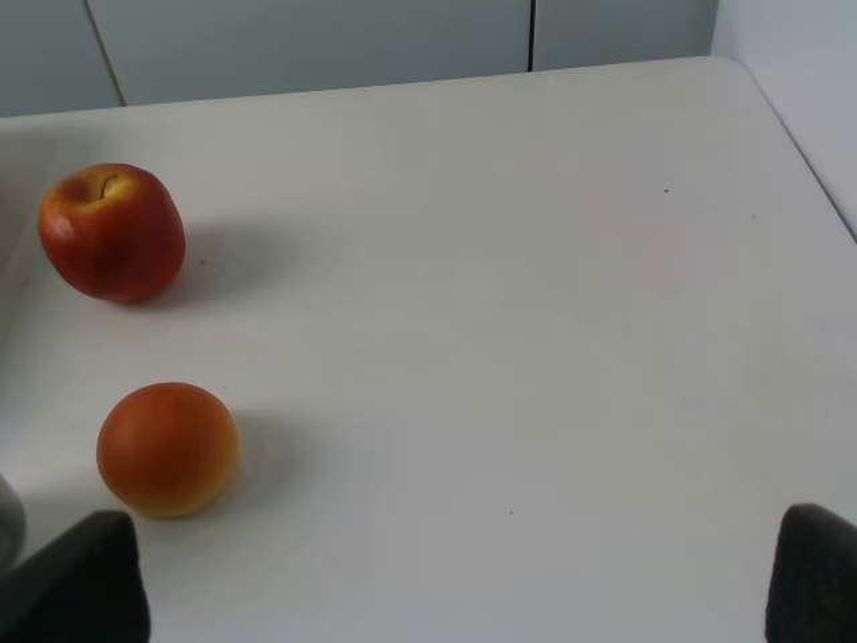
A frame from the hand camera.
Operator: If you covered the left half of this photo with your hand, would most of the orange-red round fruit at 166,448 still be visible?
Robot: No.
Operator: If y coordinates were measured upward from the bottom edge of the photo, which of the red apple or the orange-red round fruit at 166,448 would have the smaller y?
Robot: The orange-red round fruit.
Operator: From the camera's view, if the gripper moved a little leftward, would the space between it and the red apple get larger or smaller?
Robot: Smaller.
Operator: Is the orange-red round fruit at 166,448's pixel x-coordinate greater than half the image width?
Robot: No.
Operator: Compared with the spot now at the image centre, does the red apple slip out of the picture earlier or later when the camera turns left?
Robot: Later.
